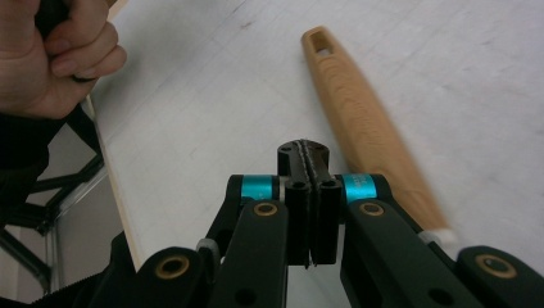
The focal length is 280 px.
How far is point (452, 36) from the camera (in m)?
0.125
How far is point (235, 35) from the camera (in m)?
0.204
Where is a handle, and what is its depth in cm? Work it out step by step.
Pixel: (366, 122)
Edges: (346, 163), (399, 133)
Span in the image = √((399 − 346)² + (163 − 133)²) = 61 px
Physical span ≈ 2.5 cm
Depth = focal length × physical span / span in the image = 280 × 2.5 / 61 = 11.5 cm
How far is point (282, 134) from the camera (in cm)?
14.6
